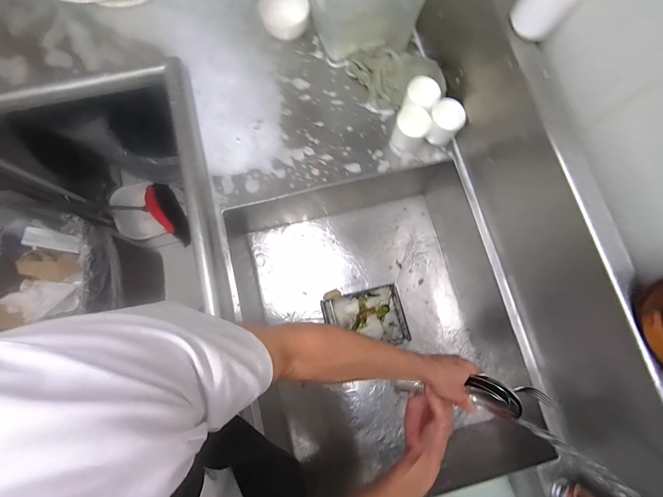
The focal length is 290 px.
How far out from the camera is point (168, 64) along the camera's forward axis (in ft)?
1.972

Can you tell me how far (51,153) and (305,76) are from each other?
1.102 meters

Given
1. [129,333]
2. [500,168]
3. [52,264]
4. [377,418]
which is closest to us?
[129,333]

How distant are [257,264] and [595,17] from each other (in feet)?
2.495

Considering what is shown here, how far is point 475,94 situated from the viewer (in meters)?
0.553

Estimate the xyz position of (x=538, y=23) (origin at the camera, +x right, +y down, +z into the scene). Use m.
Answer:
(0.301, -0.326, 0.428)

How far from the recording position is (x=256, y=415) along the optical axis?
0.524m

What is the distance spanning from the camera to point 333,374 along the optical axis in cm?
40.2

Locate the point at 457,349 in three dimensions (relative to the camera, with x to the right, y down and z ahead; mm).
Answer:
(326, 263, 766)

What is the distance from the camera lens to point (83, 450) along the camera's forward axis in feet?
0.426

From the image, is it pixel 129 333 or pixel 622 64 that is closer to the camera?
pixel 129 333

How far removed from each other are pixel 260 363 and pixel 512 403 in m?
0.409

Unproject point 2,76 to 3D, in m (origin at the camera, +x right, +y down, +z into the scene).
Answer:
(-0.782, -0.408, 0.700)

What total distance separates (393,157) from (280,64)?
1.132 feet

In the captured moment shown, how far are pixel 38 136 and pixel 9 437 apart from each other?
137.7cm

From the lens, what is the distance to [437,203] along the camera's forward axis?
0.800 m

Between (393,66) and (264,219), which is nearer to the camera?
(393,66)

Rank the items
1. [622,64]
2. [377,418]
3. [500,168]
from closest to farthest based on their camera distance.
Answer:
[622,64]
[500,168]
[377,418]

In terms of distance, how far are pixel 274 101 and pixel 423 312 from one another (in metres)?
0.632

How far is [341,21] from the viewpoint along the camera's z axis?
1.987ft

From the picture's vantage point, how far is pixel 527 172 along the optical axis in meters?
0.514

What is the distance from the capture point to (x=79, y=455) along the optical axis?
0.421 feet

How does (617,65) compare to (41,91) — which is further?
(41,91)
